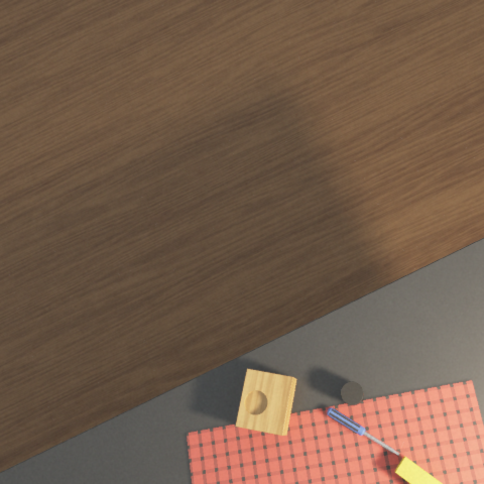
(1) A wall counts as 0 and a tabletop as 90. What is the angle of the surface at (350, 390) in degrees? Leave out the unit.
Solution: 90
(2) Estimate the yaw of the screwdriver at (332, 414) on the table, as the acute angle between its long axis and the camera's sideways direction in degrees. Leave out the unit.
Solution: 33
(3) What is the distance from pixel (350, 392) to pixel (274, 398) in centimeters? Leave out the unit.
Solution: 12
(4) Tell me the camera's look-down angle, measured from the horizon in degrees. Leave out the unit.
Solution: 69
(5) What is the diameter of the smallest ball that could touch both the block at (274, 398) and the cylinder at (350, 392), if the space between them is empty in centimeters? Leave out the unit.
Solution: 8
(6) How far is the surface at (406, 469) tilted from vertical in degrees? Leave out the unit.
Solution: 90
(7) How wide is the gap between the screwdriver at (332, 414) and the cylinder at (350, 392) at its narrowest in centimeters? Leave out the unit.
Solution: 2
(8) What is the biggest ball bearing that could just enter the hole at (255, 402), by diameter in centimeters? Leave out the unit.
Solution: 4
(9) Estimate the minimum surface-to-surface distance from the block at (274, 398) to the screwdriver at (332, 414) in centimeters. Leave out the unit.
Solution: 6
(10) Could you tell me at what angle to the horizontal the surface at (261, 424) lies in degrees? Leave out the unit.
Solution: 0
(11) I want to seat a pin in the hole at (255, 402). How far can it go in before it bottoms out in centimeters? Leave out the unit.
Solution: 1
